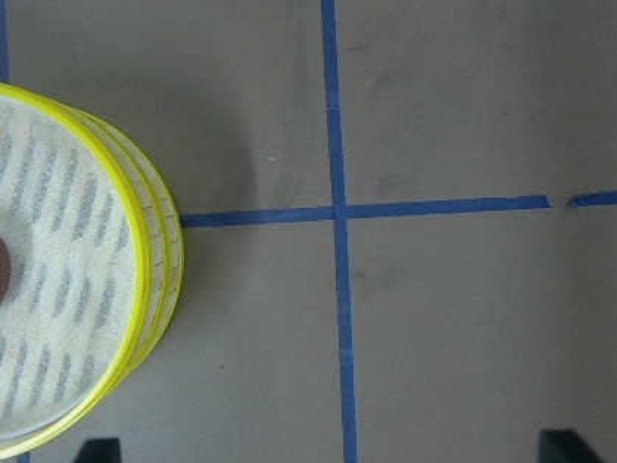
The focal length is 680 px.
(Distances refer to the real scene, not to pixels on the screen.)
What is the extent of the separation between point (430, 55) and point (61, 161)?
268 millimetres

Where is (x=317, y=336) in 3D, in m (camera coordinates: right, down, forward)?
(0.006, 0.077, 0.506)

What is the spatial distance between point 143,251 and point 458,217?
0.238 m

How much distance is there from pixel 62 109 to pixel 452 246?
0.941 ft

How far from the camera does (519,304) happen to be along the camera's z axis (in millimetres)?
508

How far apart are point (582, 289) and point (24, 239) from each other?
38.8 centimetres

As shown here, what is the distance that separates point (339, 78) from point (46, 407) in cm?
29.4

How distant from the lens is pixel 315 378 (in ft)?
1.666

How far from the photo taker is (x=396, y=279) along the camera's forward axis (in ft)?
1.653

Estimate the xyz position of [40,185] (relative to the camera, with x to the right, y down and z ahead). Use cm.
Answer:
(-16.3, -2.8, 40.7)

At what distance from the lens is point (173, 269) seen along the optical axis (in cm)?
44.9

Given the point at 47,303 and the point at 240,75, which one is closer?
the point at 47,303

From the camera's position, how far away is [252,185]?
495mm

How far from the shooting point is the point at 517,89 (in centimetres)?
49.5

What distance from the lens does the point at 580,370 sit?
0.513m

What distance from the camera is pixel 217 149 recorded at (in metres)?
0.492

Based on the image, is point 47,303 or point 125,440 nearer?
point 47,303

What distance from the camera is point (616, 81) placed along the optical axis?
1.630 ft

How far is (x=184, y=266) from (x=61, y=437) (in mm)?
158

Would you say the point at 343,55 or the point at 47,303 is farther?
the point at 343,55

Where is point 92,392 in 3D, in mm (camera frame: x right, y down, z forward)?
(-120, 90, 380)
